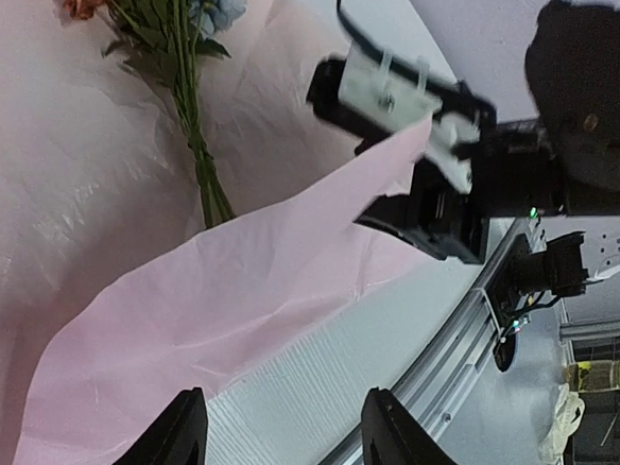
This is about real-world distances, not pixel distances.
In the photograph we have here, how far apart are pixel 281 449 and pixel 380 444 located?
0.766 ft

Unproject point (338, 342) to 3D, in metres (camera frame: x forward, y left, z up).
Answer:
(0.318, -0.026, -0.100)

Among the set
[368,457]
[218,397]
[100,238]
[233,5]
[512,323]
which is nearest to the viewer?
[368,457]

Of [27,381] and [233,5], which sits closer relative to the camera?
[27,381]

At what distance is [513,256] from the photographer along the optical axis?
0.53m

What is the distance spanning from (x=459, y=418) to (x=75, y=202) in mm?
461

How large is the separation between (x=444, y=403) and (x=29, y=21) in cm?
56.4

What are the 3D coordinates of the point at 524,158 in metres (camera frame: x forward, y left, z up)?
(0.163, -0.112, 0.037)

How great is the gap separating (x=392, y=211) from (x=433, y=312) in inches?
10.04

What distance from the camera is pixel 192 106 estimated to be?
250 millimetres

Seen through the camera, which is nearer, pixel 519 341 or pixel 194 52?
pixel 194 52

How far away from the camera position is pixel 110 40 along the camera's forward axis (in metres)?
0.24

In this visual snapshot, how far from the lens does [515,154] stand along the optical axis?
0.548ft

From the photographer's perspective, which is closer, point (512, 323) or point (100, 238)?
point (100, 238)

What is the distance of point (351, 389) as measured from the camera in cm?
31.6

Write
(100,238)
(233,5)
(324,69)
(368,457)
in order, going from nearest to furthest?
(368,457), (324,69), (100,238), (233,5)

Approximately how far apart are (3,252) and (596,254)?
61.8cm

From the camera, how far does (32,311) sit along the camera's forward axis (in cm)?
18.0

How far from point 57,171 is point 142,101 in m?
0.09

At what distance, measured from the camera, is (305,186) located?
0.33m

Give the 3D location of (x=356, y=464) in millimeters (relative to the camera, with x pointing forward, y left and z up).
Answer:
(288, -45, -215)

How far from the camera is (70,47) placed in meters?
0.22

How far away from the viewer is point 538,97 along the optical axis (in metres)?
0.11
